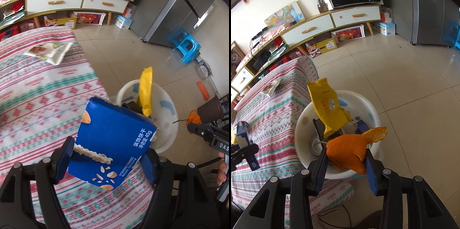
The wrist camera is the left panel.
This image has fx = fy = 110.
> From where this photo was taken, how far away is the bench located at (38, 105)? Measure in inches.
Approx. 5.7 in
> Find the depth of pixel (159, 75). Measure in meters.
Approx. 0.851 m
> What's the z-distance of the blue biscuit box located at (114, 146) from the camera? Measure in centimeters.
Approx. 9.1 cm
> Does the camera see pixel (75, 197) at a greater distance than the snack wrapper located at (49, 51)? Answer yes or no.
No
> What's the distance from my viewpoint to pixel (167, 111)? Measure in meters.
Approx. 0.294 m
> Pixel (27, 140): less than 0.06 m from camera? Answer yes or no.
No
